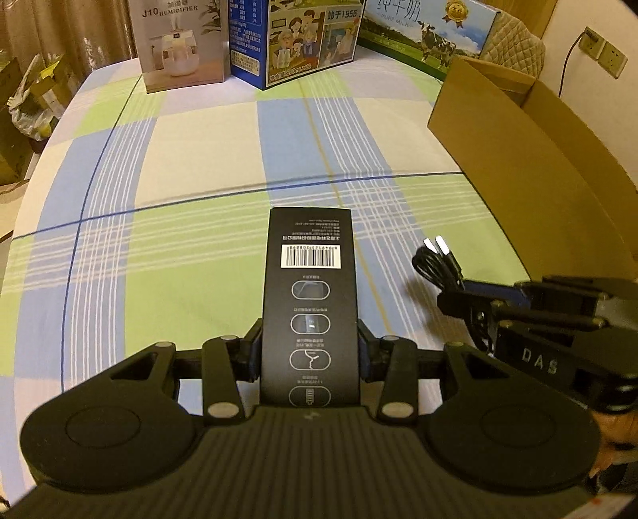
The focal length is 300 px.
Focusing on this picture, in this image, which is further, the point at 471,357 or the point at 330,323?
the point at 330,323

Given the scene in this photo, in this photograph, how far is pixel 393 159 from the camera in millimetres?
345

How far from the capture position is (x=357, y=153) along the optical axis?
1.123ft

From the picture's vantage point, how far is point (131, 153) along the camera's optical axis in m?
0.310

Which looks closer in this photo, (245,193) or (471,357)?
(471,357)

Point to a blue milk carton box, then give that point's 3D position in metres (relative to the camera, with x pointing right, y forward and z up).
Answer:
(299, 40), at (-0.017, 0.362, 0.318)

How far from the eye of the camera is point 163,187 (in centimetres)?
28.9

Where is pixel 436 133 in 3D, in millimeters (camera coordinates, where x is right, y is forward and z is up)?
(180, 380, 174)

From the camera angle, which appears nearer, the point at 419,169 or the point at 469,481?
the point at 469,481

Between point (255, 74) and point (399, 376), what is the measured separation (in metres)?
0.443

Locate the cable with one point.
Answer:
(436, 262)

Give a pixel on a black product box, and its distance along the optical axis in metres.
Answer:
(309, 279), 0.133 metres

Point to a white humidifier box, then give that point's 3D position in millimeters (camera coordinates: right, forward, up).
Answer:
[182, 43], at (-188, 323, 305)

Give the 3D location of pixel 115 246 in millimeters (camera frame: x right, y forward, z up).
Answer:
(-192, 247, 7)

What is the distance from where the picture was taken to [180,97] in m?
0.375

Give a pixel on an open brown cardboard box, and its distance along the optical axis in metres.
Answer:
(530,159), 0.235 metres

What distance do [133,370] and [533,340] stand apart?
155 millimetres

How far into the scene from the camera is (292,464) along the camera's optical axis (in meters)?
0.045

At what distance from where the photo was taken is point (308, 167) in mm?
321

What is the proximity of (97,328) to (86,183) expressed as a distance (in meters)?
0.191

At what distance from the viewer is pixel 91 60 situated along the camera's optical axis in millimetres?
916

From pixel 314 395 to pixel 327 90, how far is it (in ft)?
1.425

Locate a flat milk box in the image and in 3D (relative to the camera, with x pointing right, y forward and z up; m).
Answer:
(426, 36), at (0.229, 0.441, 0.431)
